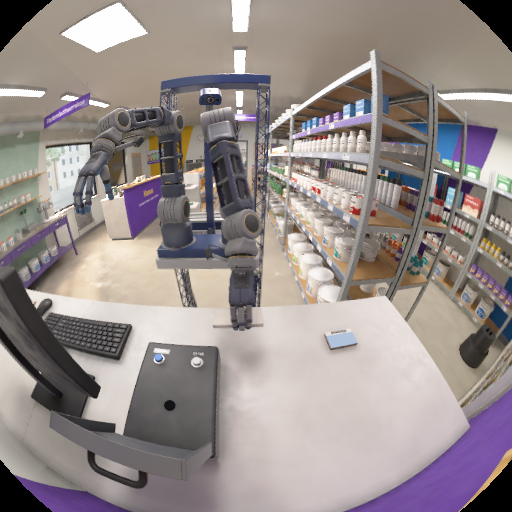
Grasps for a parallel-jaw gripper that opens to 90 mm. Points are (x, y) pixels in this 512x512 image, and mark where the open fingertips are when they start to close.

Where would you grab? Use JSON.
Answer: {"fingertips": [[337, 329], [347, 351]]}

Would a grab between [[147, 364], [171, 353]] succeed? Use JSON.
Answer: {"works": true}

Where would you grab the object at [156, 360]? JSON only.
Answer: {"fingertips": [[150, 362], [167, 356]]}

